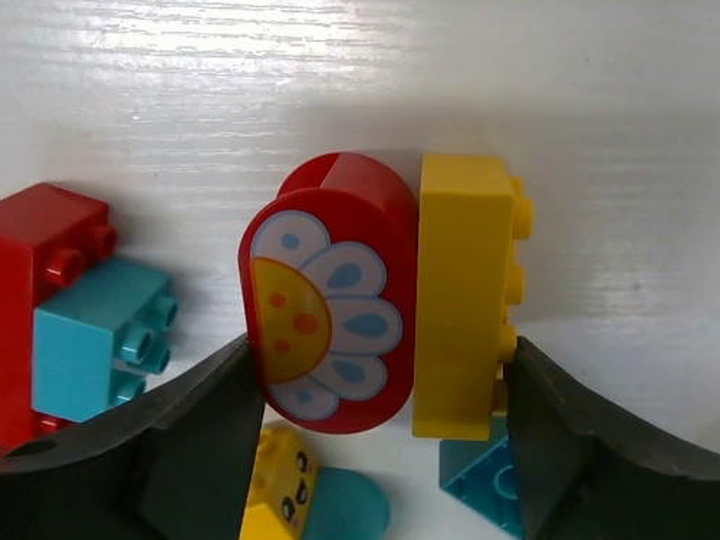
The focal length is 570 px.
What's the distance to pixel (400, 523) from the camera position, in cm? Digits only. 19
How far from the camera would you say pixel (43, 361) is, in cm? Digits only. 14
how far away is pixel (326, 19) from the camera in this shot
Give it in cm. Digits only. 13
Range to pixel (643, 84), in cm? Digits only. 13
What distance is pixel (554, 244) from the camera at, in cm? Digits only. 15
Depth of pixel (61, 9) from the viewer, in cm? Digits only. 14
